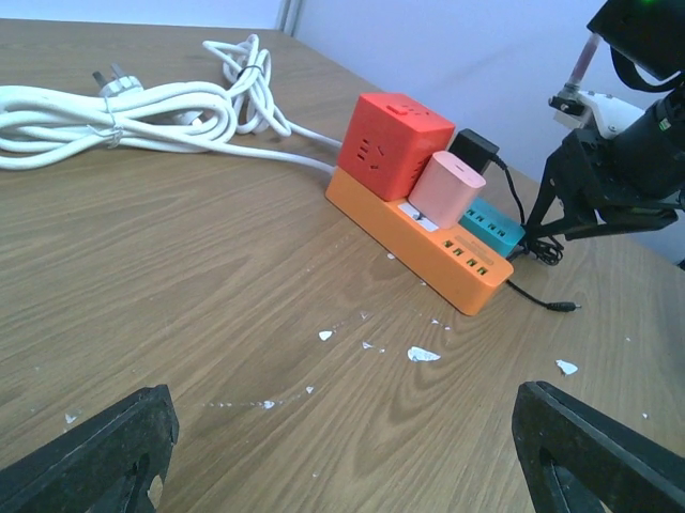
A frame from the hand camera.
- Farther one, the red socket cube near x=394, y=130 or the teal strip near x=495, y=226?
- the teal strip
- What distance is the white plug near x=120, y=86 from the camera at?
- ~321mm
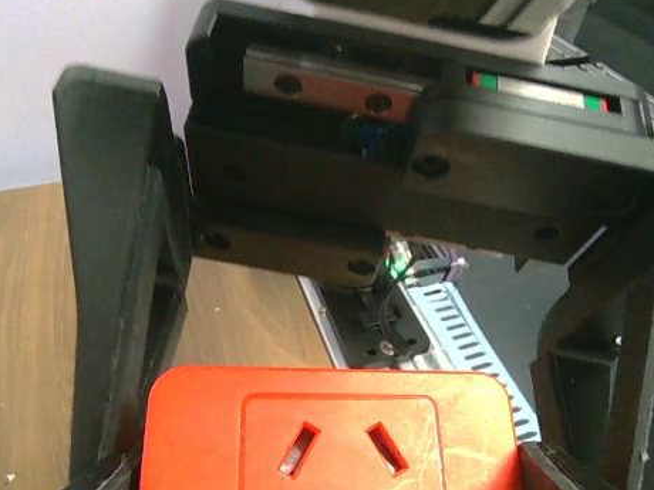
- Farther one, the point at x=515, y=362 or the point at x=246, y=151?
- the point at x=515, y=362
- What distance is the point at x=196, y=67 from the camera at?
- ~120mm
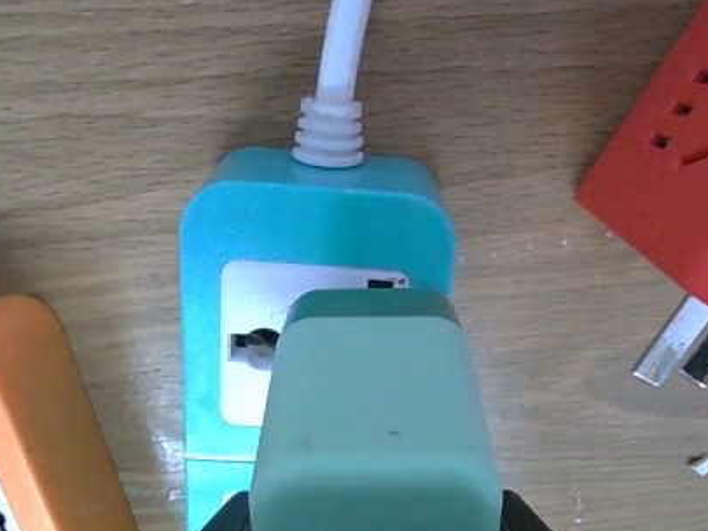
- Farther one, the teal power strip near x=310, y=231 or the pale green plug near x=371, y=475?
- the teal power strip
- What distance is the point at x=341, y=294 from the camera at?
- ~105mm
